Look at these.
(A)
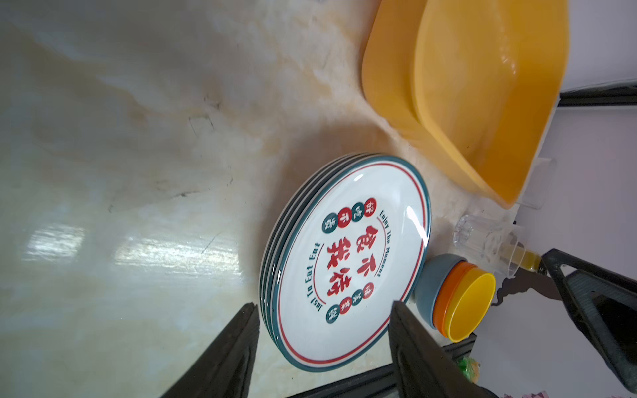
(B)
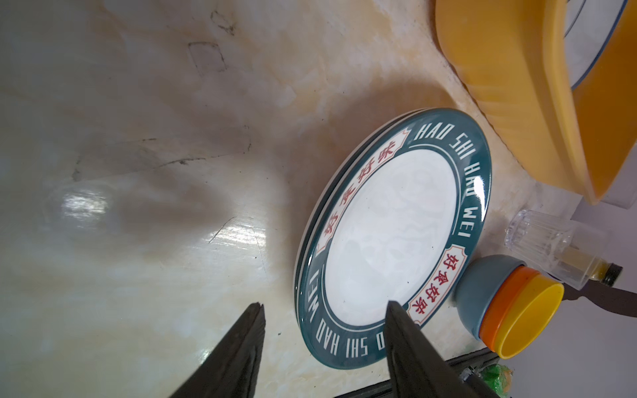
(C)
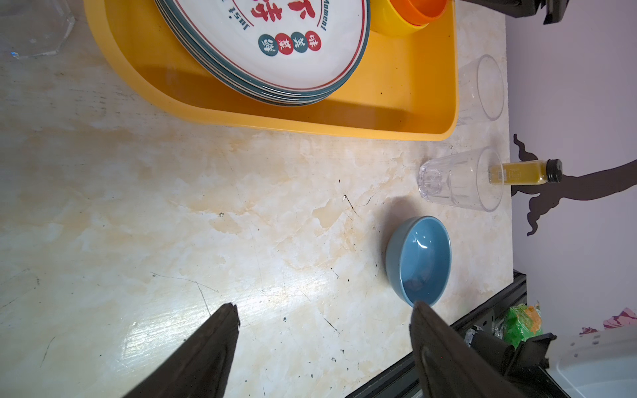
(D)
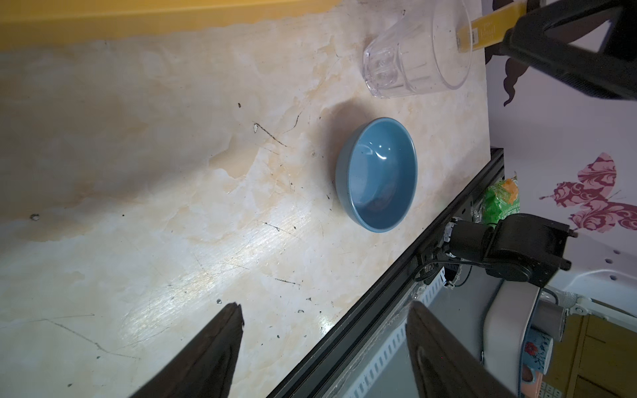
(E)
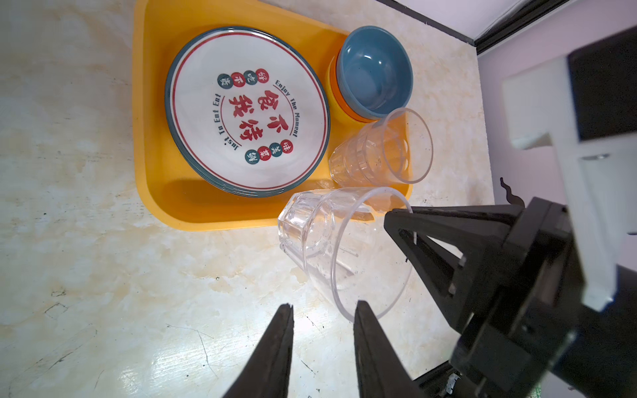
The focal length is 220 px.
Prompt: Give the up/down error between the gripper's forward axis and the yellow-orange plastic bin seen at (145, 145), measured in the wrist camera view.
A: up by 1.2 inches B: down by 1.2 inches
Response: A

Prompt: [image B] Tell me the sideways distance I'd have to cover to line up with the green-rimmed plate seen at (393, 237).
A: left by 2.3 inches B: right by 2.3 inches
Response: B

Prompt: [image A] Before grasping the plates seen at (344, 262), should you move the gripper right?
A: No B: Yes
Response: B

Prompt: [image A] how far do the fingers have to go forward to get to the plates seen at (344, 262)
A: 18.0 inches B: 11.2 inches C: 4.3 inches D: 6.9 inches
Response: C

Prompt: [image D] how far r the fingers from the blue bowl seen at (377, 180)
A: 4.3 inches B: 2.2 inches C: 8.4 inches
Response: C

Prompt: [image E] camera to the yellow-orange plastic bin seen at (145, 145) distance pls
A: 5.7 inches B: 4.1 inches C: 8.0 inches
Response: C

